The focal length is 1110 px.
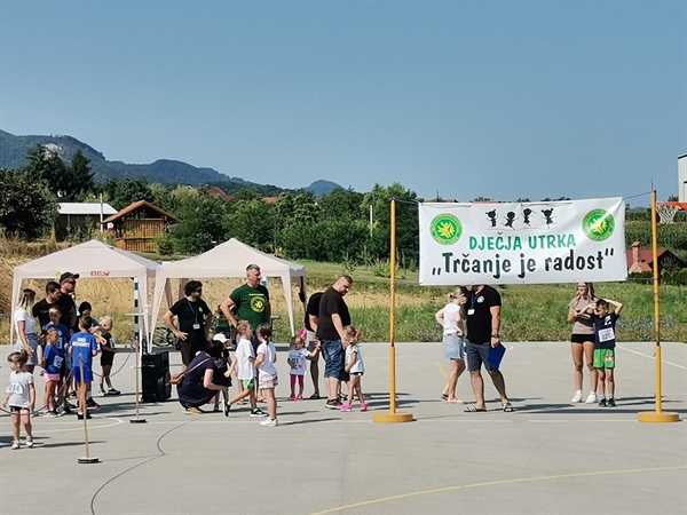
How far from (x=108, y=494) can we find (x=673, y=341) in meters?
27.5

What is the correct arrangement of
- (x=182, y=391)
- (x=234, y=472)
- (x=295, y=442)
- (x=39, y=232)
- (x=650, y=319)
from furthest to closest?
1. (x=39, y=232)
2. (x=650, y=319)
3. (x=182, y=391)
4. (x=295, y=442)
5. (x=234, y=472)

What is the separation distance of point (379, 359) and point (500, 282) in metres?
12.4

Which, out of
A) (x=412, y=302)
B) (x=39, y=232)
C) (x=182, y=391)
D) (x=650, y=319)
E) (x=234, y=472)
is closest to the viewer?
(x=234, y=472)

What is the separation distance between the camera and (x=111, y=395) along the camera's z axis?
1878 centimetres

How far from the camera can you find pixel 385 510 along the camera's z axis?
902 centimetres

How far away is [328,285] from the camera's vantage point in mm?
63500

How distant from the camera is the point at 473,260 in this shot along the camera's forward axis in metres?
15.0

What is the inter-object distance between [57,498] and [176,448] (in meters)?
2.92

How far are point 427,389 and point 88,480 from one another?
9756mm

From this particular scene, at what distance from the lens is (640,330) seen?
3725cm

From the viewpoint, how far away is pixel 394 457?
1177 centimetres

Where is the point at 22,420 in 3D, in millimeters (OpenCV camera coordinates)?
(-3647, 1853, 12641)

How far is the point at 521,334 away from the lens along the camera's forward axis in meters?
36.6

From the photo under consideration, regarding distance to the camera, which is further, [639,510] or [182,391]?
[182,391]

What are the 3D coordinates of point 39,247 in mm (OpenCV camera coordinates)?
(-15967, -511, 58469)

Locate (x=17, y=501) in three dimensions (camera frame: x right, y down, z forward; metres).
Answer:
(-2.78, 2.09, 9.52)

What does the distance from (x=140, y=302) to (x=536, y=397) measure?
14667mm

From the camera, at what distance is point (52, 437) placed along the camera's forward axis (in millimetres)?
13594

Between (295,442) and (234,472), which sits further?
(295,442)

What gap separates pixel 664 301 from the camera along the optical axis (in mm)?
49844

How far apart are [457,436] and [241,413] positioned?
3784 millimetres
